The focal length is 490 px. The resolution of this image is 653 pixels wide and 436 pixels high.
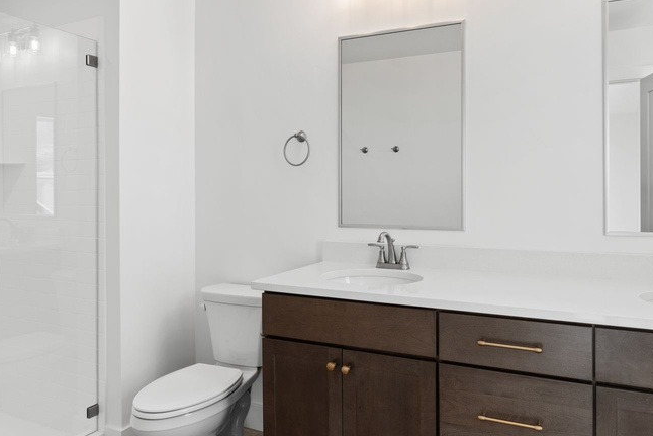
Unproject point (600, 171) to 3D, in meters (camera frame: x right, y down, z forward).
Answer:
(1.07, -0.18, 1.81)

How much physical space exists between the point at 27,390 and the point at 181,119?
1.47 meters

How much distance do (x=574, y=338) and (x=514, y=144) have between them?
890mm

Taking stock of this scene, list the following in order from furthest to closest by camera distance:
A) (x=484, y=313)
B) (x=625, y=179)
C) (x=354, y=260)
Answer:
(x=354, y=260)
(x=625, y=179)
(x=484, y=313)

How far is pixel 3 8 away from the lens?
9.33ft

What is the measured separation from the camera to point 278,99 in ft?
8.30

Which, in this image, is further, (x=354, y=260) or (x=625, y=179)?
(x=354, y=260)

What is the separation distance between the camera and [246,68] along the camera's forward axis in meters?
2.62

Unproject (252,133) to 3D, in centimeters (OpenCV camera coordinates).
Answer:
(-39, -45, 262)

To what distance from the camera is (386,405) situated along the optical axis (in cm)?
166

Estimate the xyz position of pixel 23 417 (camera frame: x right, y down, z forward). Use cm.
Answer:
(-131, 87, 229)

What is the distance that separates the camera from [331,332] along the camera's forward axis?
1749 millimetres

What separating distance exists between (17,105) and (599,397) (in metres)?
2.53

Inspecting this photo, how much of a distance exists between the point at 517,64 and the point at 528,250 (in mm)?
771

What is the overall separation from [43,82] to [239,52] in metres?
0.92

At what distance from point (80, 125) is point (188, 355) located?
1.34 metres

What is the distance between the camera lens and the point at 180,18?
2.71 metres

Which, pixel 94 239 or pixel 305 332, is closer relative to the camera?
pixel 305 332

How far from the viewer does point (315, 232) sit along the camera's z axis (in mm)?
2451

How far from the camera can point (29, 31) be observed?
2275mm

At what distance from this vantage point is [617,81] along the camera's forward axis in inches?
69.3

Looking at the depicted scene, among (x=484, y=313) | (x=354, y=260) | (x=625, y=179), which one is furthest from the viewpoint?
(x=354, y=260)
